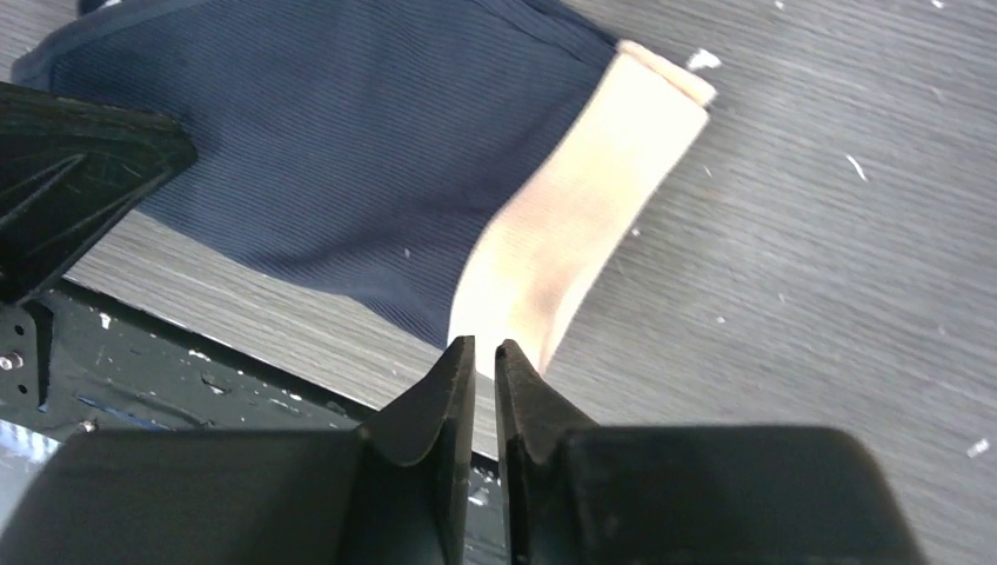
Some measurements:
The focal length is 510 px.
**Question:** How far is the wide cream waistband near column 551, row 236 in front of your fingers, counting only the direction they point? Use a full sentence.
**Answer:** The gripper's remaining advance to be level with the wide cream waistband near column 551, row 236 is 0.052m.

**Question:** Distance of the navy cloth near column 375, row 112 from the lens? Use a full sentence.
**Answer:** The distance from the camera to the navy cloth near column 375, row 112 comes out to 0.192m.

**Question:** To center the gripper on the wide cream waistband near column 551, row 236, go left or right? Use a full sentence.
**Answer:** The side of the gripper that the wide cream waistband near column 551, row 236 is on is the right.

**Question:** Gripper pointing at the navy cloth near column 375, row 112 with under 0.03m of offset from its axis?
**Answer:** No.

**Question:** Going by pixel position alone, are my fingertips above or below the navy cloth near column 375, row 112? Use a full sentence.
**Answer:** In the picture, the fingertips are below the navy cloth near column 375, row 112.

